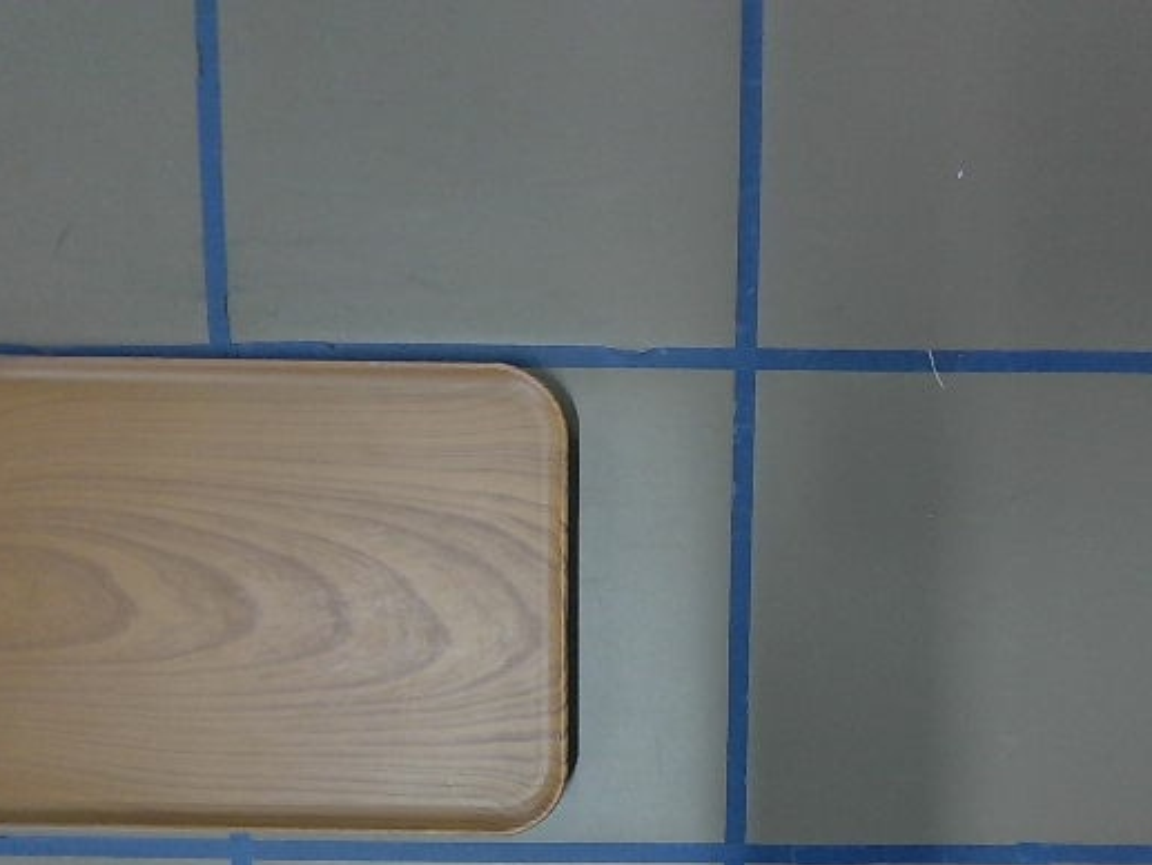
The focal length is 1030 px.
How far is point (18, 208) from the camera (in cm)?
47.0
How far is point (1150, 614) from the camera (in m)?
0.496
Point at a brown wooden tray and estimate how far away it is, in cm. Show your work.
Position in the image: (272, 580)
Edge pixels: (269, 825), (275, 362)
Size in pixels = √((275 − 269)² + (825 − 362)²) = 463 px
True size ≈ 22.4 cm
Distance = focal length × true size ÷ size in pixels = 1030 × 22.4 ÷ 463 = 49.8 cm
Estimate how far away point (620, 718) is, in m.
0.500
